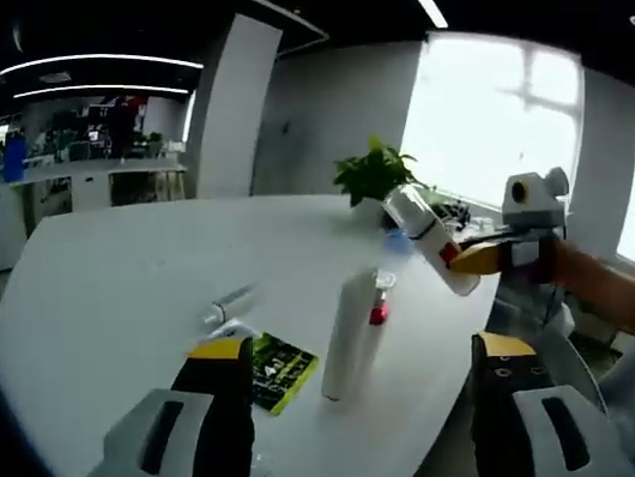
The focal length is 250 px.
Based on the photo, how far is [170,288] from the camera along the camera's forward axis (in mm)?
436

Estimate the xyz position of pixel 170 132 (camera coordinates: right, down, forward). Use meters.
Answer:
(-3.318, -2.240, 4.554)

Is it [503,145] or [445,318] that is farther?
[503,145]

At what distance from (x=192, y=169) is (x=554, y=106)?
3.778 m

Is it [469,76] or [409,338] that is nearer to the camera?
[409,338]

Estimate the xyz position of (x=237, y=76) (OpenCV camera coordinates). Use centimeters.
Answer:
(-93.2, -172.2, 224.9)

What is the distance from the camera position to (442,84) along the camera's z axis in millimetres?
1951

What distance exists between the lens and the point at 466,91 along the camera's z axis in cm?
182.4

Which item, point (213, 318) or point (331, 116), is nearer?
point (213, 318)

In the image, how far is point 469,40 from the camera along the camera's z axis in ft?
5.390

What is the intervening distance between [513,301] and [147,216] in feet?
5.984

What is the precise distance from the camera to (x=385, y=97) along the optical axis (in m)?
2.300

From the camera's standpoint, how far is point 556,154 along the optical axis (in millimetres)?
1391

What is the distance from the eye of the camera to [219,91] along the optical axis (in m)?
2.220

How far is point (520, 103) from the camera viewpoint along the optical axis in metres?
1.514

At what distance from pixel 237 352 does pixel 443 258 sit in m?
0.181

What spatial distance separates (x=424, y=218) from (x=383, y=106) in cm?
258.7

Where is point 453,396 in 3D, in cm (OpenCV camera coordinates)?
(18.3, 23.0, 27.3)

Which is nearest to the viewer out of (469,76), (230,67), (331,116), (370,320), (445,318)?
(370,320)

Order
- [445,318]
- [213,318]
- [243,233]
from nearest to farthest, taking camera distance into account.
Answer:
[213,318] → [445,318] → [243,233]

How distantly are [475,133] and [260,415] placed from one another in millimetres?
2512

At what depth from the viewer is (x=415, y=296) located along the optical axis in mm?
547

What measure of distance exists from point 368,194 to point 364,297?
82.4 centimetres
